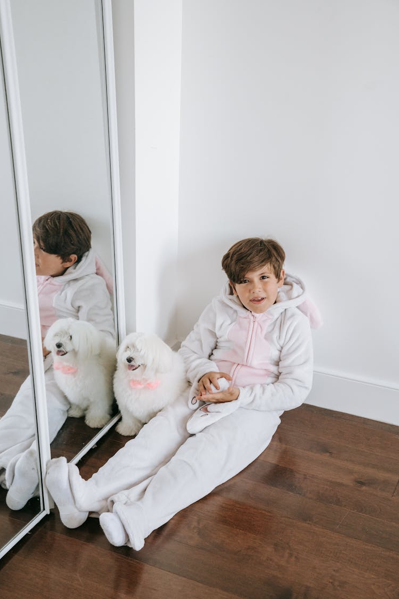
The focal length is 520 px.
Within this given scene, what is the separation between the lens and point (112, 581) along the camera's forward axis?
4.11 feet

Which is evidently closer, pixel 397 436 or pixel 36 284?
pixel 36 284

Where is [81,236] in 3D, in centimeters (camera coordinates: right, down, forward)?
(-34, -18, 150)

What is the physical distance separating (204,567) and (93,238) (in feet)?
3.15

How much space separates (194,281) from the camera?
2.12 meters

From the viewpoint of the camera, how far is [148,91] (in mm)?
1663

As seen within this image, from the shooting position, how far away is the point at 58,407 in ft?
4.98

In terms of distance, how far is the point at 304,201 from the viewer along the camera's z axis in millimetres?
1850

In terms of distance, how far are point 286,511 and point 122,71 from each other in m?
1.39

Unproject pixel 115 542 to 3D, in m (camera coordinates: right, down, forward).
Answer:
(-0.21, 0.61, 1.29)

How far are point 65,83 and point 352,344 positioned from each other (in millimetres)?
1311

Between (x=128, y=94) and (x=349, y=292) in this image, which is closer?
(x=128, y=94)

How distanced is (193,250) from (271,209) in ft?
1.19

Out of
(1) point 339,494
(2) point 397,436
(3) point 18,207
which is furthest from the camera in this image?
(2) point 397,436

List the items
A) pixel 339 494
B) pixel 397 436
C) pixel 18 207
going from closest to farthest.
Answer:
1. pixel 18 207
2. pixel 339 494
3. pixel 397 436

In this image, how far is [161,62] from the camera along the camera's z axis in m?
1.71

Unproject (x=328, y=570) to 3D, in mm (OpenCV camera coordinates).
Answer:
(326, 687, 1307)

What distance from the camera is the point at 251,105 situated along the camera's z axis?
5.98 ft

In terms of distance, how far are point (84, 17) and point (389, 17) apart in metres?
0.92

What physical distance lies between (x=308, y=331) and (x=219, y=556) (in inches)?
31.4

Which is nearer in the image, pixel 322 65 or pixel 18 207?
pixel 18 207

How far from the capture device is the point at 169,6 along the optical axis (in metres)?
1.72

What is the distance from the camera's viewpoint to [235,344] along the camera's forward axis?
1.84 meters
